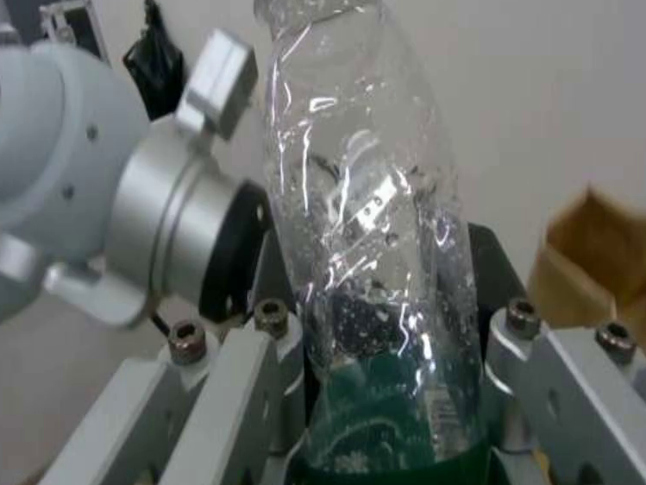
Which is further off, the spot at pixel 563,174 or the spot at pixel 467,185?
the spot at pixel 467,185
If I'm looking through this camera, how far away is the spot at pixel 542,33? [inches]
about 20.3 inches
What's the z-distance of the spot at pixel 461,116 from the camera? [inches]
about 25.2 inches
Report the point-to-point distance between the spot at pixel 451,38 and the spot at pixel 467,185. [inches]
about 6.8 inches
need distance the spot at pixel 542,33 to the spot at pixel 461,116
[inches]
about 5.8 inches
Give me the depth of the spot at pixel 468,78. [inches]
about 24.1 inches
